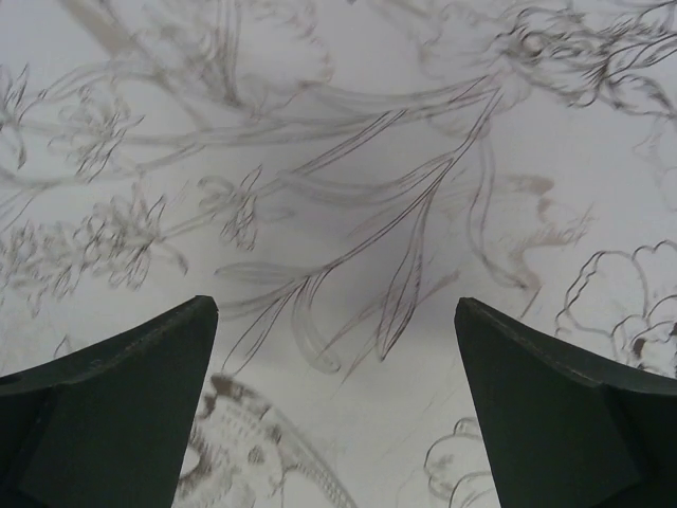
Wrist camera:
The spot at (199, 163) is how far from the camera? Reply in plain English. Somewhere near 195 millimetres.
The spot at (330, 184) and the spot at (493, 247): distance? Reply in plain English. Straight line: 79 millimetres.
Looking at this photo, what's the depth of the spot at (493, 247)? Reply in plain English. Roughly 186 millimetres.
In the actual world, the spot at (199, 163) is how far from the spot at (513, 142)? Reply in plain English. Approximately 146 millimetres.
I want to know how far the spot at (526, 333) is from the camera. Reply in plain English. 105 millimetres.
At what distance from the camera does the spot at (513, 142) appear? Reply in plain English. I'd estimate 189 millimetres.
